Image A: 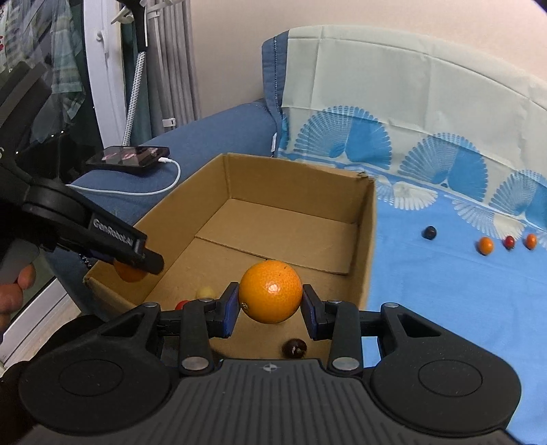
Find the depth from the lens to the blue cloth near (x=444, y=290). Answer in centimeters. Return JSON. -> {"result_cm": 35.3}
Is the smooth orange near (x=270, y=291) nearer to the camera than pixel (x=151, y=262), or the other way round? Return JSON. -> {"result": "smooth orange near (x=270, y=291)"}
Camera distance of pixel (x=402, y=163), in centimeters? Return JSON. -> {"result_cm": 60.0}
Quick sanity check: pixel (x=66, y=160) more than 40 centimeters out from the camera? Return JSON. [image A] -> {"result": true}
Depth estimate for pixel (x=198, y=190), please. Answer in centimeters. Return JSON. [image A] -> {"result_cm": 41.8}
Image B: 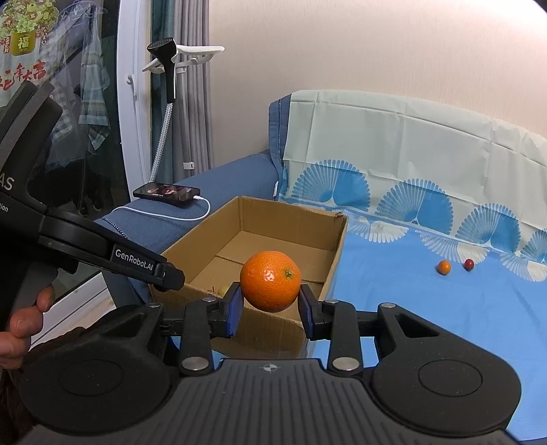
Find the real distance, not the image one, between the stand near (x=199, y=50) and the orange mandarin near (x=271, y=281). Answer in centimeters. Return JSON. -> {"result_cm": 90.6}
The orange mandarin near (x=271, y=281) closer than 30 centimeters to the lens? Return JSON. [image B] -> {"result": true}
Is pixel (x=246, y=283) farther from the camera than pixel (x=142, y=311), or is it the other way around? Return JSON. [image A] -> {"result": "pixel (x=246, y=283)"}
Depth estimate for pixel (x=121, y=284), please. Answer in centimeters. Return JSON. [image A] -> {"result_cm": 28.0}
